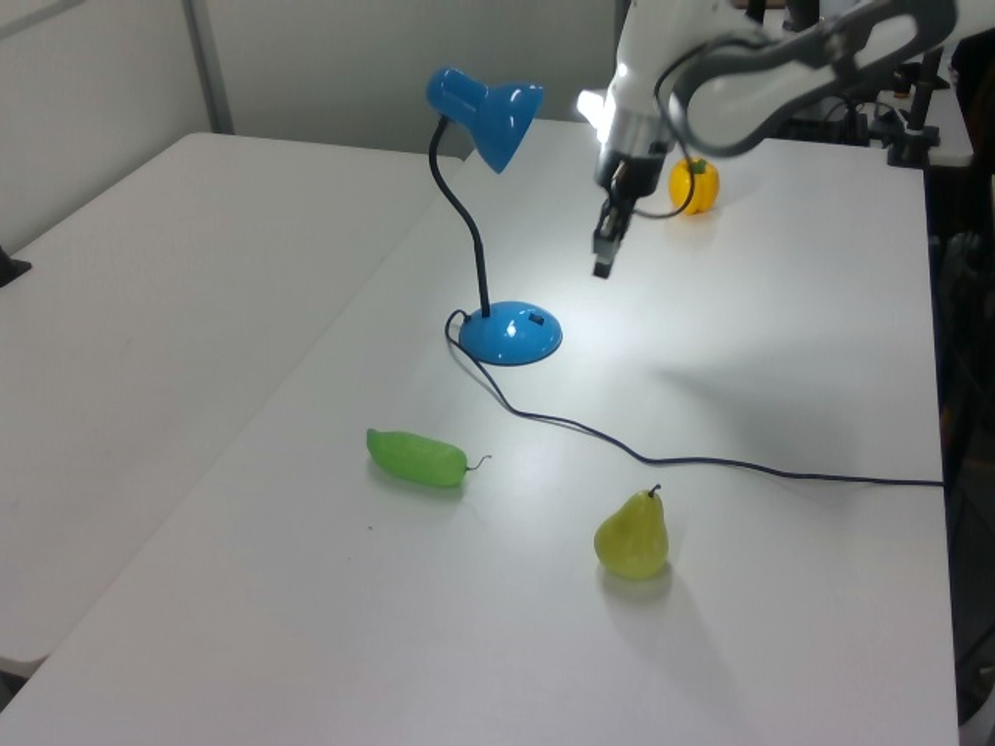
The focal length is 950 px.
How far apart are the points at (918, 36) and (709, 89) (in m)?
0.18
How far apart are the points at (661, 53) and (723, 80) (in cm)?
10.7
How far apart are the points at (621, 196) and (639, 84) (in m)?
0.13
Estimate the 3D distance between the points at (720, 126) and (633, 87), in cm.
13.8
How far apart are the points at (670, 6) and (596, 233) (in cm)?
25.5
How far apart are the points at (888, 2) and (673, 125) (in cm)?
25.2
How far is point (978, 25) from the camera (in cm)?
83.8
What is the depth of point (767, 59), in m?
0.86
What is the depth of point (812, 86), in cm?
86.0
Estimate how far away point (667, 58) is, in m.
0.96
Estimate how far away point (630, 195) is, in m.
1.06
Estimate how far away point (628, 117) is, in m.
1.00
